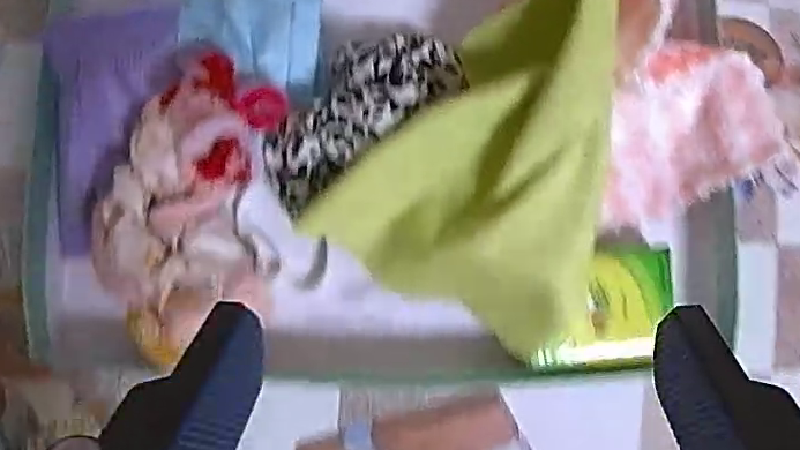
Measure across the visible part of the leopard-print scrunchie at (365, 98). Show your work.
Actual span: about 8.8 cm
Opposite edges: (268, 171), (440, 40)
Span in pixels = sqrt((440 - 268)^2 + (171 - 40)^2) = 216 px
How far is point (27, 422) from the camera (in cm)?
25.9
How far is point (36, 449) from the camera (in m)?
0.26
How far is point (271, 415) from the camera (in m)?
0.28
